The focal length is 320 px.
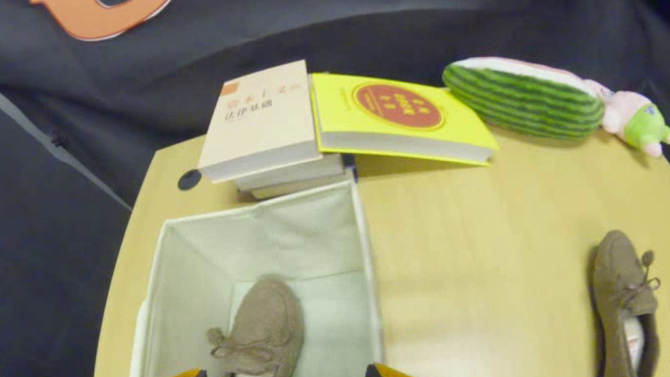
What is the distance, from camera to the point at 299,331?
1.141 ft

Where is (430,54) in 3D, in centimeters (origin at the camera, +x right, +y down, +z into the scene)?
(22.4, -35.7, 65.2)

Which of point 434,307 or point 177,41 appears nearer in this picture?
point 434,307

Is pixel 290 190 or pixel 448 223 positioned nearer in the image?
pixel 448 223

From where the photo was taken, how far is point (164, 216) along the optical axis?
55.5cm

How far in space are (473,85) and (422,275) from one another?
36.5cm

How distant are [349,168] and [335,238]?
0.551ft

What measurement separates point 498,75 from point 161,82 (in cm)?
67.2

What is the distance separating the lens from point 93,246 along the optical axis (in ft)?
2.279

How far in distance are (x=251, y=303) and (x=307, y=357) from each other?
104 millimetres

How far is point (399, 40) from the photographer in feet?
2.060

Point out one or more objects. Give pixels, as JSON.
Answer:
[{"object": "open box", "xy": [365, 282]}]

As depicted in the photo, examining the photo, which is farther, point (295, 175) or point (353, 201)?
point (295, 175)

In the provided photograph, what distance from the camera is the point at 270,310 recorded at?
354mm

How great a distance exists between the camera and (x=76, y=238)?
64.9 cm

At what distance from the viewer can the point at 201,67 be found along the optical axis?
0.626 m

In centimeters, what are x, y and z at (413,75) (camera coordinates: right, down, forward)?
(18.5, -30.7, 69.2)

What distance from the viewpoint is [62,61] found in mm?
508
